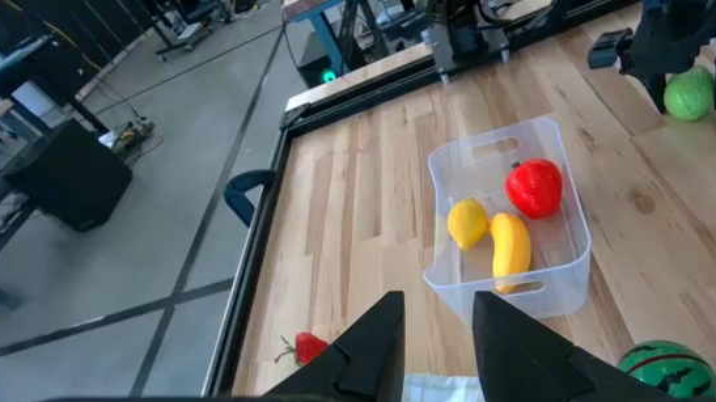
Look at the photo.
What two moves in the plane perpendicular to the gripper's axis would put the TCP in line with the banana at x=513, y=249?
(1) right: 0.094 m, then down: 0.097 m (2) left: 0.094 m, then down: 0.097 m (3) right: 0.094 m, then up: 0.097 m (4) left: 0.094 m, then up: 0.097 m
1
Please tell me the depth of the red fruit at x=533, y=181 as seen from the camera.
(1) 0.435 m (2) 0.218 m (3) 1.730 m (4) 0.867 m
1
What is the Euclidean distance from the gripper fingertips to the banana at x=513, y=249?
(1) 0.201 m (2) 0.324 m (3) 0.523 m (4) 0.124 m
2
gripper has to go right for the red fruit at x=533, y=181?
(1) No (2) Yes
2
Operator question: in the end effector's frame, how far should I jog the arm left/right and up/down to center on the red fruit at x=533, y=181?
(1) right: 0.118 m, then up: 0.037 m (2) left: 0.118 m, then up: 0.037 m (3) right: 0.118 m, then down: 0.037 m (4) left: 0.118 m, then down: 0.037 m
3
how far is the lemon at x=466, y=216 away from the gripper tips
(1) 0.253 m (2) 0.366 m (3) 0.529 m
2
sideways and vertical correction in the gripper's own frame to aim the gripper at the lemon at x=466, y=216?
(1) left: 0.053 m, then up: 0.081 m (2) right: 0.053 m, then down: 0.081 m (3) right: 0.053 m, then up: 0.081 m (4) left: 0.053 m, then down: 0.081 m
2
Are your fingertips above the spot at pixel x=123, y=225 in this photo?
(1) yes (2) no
2
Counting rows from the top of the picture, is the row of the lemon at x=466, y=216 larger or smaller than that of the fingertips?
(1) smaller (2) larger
1
